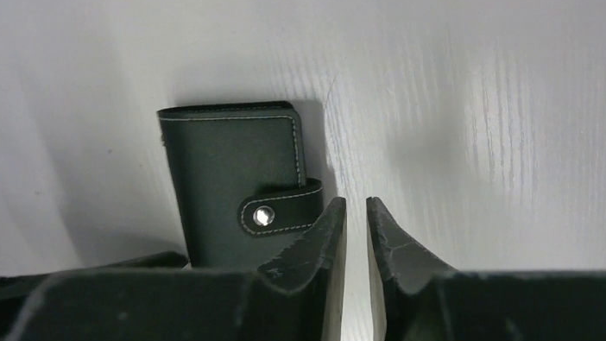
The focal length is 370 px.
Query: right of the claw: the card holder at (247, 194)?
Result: No.
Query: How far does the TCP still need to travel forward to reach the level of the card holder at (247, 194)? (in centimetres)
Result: 2.5 cm.
